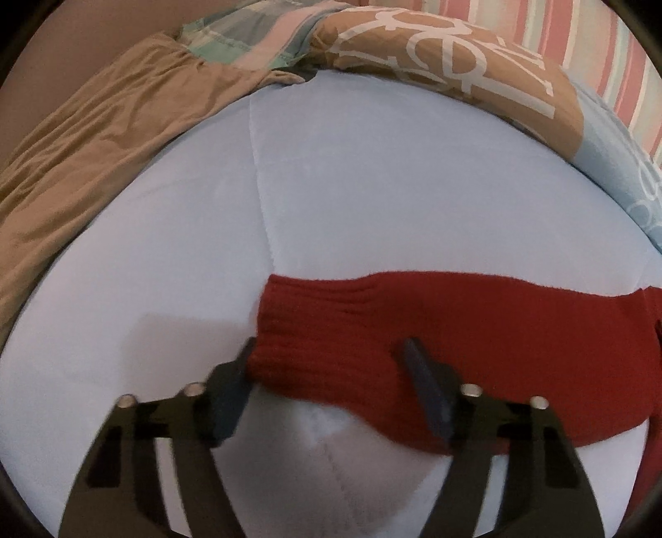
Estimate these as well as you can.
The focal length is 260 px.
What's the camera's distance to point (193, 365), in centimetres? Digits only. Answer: 10.8
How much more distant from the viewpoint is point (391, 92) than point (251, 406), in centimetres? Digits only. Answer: 24.3
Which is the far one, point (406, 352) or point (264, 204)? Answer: point (264, 204)
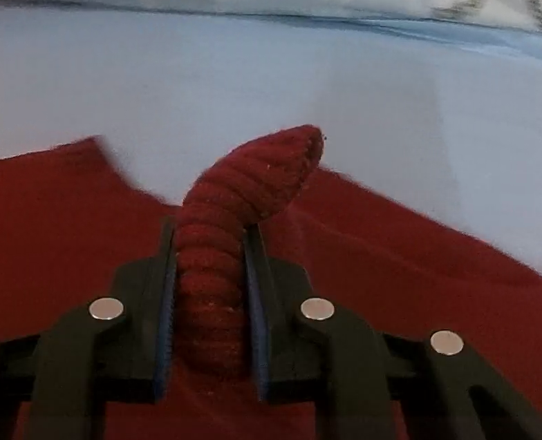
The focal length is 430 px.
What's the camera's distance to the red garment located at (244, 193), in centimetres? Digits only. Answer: 10.3
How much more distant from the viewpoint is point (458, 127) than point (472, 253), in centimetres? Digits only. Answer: 7.8
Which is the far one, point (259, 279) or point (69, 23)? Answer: point (69, 23)
